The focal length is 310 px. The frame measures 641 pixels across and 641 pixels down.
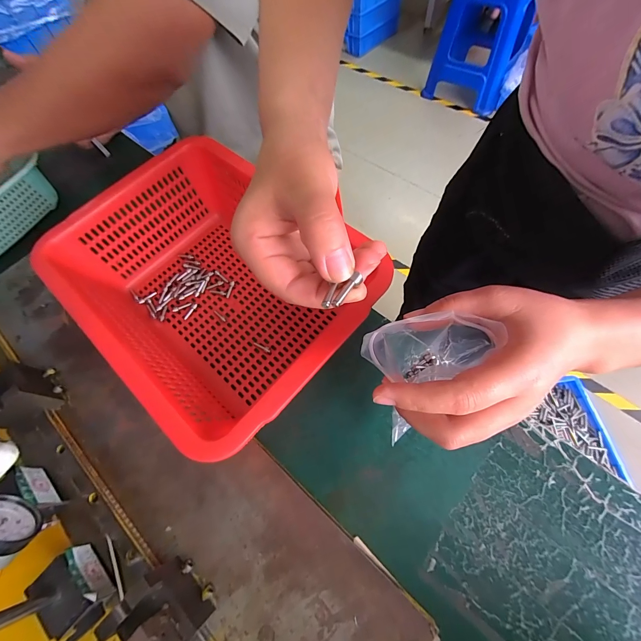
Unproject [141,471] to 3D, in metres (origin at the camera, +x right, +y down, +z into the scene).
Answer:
(-0.167, 0.141, 0.289)

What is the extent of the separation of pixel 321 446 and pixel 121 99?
429mm

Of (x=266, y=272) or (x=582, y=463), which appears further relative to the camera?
(x=582, y=463)

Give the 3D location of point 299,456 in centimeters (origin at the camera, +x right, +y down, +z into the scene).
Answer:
(-2.1, 13.8, 31.4)

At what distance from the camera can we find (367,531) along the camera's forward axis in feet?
0.906

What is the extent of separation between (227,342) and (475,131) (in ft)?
5.799

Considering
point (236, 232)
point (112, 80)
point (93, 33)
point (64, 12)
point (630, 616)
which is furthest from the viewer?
point (64, 12)

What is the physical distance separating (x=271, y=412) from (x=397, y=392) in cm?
10.7

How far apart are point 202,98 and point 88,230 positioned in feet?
0.953

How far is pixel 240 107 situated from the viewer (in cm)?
50.8

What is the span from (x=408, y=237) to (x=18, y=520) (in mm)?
1288

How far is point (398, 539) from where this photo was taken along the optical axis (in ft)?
0.884

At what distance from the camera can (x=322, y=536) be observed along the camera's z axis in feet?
0.847

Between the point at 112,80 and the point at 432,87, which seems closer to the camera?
the point at 112,80

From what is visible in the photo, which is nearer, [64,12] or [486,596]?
[486,596]

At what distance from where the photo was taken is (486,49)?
147.4cm

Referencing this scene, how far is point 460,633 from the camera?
23.9 cm

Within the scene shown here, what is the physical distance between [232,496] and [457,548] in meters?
0.198

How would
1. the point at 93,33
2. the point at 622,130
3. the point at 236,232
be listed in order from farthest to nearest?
1. the point at 93,33
2. the point at 622,130
3. the point at 236,232

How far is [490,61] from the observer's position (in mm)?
1362

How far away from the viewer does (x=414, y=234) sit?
1.264 meters

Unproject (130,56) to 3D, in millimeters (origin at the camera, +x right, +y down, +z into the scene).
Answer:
(-185, -257, 300)

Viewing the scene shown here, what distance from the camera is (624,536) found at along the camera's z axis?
25.5 cm
